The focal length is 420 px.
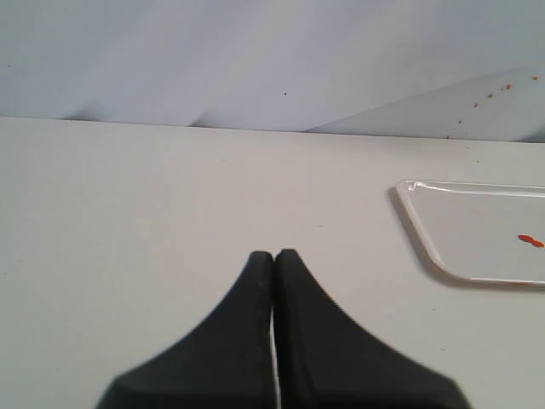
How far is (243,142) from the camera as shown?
25.79 inches

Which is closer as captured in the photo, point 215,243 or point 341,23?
point 215,243

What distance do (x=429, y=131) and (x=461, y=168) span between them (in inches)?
4.81

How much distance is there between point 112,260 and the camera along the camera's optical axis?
0.41 m

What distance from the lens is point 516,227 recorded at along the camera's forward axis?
1.587 feet

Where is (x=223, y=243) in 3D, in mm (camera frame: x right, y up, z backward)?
(-49, -60, -435)

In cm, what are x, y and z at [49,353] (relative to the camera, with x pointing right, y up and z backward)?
(-16.4, -12.4, -31.4)

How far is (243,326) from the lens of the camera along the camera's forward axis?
79 millimetres

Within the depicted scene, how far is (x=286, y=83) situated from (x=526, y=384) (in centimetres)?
50.0

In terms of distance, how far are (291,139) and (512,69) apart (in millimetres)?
359

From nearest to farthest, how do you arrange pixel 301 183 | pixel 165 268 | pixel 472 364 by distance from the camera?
pixel 472 364
pixel 165 268
pixel 301 183

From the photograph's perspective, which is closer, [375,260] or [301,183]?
[375,260]

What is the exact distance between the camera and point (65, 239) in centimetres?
43.0

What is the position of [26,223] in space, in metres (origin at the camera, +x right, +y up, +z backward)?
(-0.259, -0.040, -0.449)

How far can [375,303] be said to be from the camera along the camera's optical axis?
1.218 feet

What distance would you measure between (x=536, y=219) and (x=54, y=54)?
0.69 m

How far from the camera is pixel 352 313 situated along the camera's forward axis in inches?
14.12

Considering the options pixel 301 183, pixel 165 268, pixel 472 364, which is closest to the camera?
pixel 472 364

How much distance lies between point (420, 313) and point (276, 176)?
0.863 ft

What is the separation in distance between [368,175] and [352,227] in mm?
134

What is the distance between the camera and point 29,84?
0.66 metres

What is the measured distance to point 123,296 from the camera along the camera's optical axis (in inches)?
14.40

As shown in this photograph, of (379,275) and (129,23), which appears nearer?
(379,275)
